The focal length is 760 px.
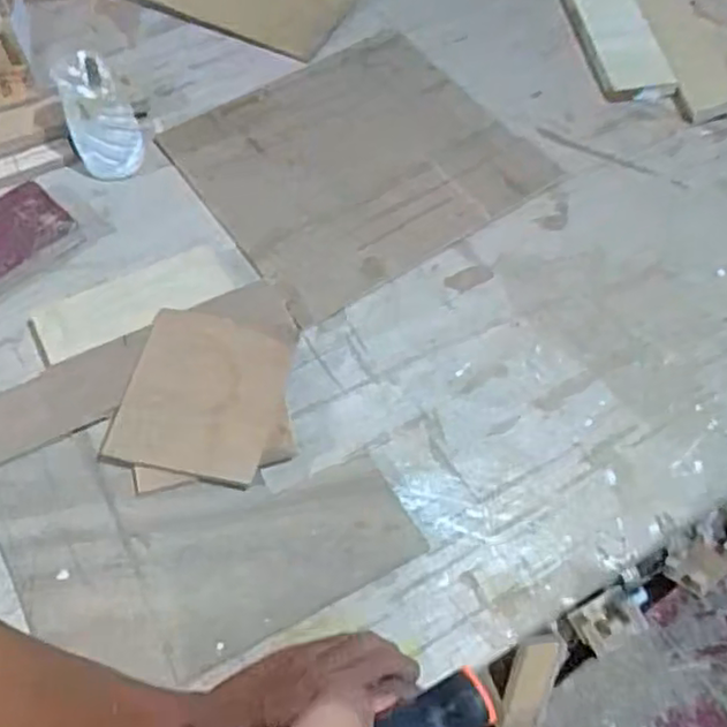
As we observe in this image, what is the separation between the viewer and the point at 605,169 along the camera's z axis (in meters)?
0.781

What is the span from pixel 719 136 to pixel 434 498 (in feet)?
1.674

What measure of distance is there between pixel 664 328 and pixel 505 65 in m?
0.371

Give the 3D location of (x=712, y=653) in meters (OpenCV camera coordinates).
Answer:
(0.493, 0.411, 1.083)

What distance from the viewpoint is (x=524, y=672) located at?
39.85 inches

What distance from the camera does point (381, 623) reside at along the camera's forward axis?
545 millimetres

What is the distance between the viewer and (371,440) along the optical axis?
0.623m

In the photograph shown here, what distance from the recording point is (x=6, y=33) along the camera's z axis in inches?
31.51

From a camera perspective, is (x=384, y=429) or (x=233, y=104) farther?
(x=233, y=104)

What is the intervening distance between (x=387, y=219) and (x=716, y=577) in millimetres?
778

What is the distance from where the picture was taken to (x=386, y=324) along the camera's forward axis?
2.247 ft

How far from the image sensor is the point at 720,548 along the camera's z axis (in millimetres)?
1148

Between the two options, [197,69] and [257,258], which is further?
[197,69]

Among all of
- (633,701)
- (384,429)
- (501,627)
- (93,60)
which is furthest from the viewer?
(633,701)

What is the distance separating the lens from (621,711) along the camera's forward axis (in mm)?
1041

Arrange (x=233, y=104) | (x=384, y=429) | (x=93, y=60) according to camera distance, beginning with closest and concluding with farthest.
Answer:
(x=384, y=429)
(x=93, y=60)
(x=233, y=104)

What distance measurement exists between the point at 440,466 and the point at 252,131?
1.373 feet

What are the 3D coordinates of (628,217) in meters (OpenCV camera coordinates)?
(0.260, -0.144, 0.753)

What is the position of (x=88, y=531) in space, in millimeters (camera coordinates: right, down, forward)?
(-212, 129, 575)

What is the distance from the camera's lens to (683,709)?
3.427ft

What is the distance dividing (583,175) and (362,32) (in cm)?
32.6

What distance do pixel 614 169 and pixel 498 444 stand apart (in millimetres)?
340

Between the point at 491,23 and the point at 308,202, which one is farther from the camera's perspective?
the point at 491,23
